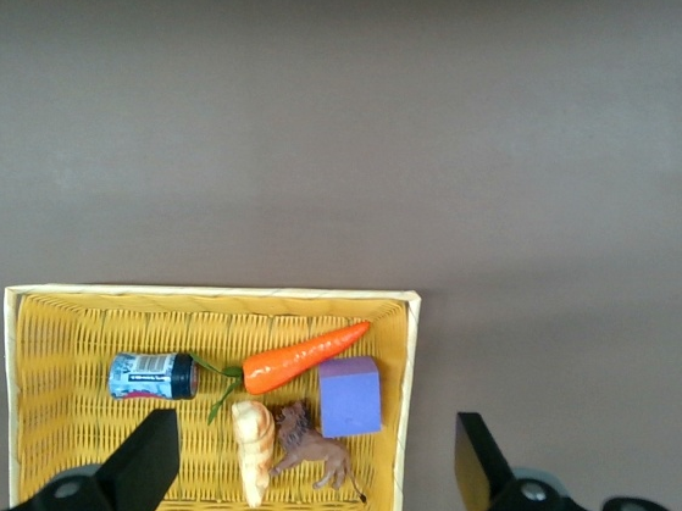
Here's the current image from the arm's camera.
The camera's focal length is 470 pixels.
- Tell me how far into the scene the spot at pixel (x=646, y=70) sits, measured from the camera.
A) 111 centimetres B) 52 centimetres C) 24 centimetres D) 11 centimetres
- B
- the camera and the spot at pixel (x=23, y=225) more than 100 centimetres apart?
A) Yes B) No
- B
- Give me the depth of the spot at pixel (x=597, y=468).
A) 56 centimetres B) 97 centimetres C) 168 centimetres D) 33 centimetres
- A
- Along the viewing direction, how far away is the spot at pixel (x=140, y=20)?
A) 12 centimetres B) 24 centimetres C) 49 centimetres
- C
